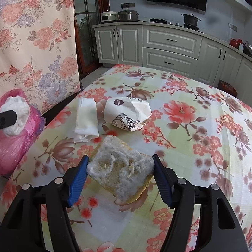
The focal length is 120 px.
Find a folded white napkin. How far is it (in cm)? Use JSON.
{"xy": [85, 118], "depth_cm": 20.7}
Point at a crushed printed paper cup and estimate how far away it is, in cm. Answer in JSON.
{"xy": [125, 114], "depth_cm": 17.8}
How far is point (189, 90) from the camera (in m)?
0.284
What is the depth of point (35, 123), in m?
0.244
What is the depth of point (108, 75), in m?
0.355
